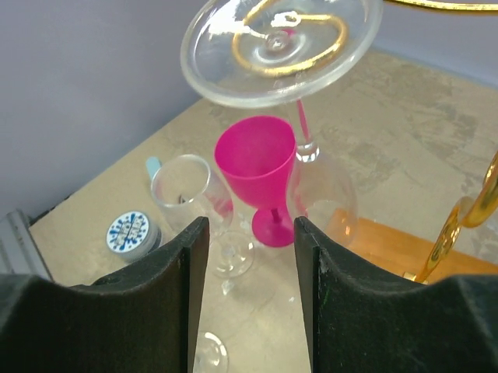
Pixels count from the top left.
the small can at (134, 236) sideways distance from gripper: left 15.0 centimeters
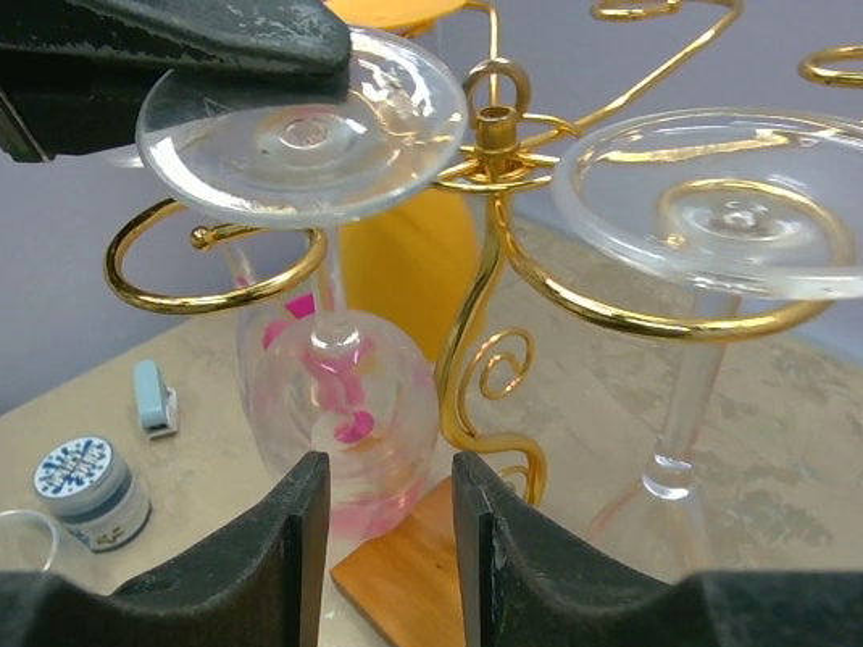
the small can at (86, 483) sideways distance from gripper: left 22.5 centimeters
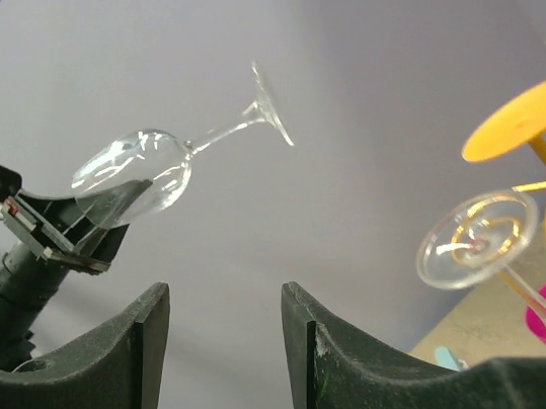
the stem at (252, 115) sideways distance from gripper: right 1.9 centimeters
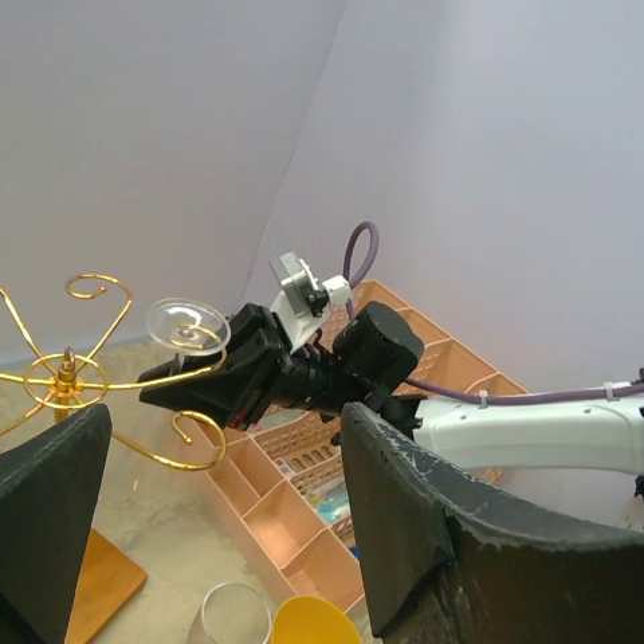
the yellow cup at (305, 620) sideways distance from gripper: right 5.4 centimeters
